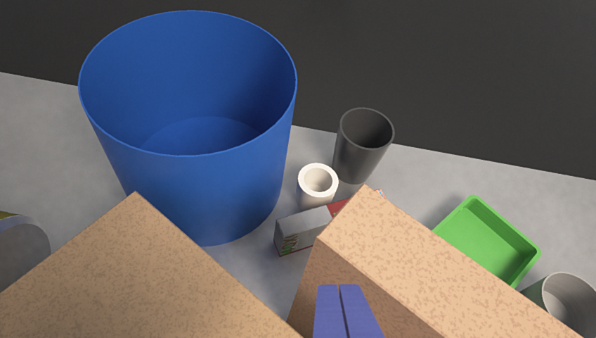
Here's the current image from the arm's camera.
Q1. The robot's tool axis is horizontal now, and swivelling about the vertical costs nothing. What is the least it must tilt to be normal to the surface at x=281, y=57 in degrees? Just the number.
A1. 0

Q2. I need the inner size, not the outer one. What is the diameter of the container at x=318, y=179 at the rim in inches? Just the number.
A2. 1

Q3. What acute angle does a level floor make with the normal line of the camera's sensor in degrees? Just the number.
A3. 54

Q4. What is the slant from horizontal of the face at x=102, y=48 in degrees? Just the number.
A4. 90

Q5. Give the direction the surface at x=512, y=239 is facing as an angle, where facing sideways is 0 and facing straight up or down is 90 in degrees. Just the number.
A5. 0

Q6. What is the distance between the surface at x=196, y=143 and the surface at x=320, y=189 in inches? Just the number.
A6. 5

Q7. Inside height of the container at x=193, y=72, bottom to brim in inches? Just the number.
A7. 4

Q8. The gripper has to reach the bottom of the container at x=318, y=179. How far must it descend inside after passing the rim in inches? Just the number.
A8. 1

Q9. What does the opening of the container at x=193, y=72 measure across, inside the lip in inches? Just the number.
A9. 5

